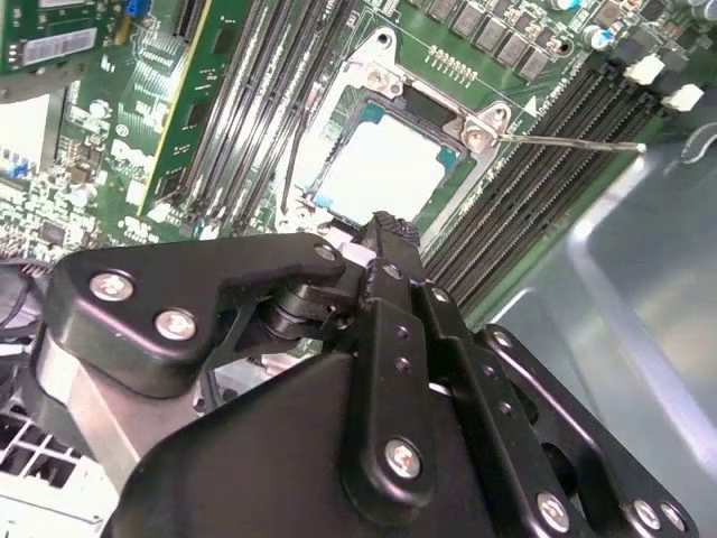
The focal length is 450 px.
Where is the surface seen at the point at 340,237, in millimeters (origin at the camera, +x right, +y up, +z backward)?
(-8, 14, -215)

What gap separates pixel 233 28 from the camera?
15.9 cm

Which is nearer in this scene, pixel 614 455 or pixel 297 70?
pixel 614 455

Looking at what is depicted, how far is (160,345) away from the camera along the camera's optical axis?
63 millimetres

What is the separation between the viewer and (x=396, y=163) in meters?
0.190

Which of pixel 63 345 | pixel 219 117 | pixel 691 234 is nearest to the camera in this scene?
pixel 63 345

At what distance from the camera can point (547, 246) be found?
21.7 centimetres

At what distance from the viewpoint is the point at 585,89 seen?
0.572 ft

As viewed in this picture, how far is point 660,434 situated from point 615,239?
85mm

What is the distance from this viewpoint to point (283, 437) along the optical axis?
0.064 metres

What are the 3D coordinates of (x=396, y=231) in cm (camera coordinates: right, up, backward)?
(1.4, 1.2, -15.3)

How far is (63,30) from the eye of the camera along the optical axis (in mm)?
131

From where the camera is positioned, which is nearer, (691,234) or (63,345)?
(63,345)

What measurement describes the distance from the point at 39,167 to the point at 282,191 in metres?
0.112

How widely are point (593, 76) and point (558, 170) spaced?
40 millimetres

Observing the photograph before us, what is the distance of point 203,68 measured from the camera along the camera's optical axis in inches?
6.16

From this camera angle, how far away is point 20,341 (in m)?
0.262

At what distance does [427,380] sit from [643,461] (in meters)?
0.101

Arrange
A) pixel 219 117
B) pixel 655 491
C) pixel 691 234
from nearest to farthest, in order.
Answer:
pixel 655 491, pixel 691 234, pixel 219 117

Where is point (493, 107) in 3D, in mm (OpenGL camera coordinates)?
(56, 66, -181)

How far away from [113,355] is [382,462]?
41 mm

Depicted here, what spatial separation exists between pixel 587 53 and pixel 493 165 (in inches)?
2.13
